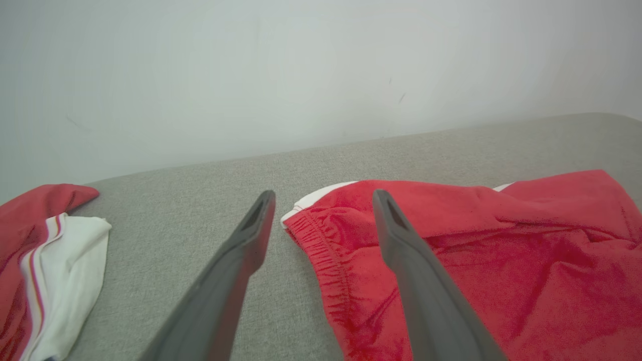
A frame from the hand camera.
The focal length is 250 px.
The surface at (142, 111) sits 0.396 m from the camera.
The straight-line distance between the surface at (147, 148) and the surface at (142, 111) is 0.070 m.
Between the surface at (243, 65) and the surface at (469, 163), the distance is 0.370 m.
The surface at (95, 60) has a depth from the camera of 0.339 m.
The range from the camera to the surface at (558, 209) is 0.196 m.
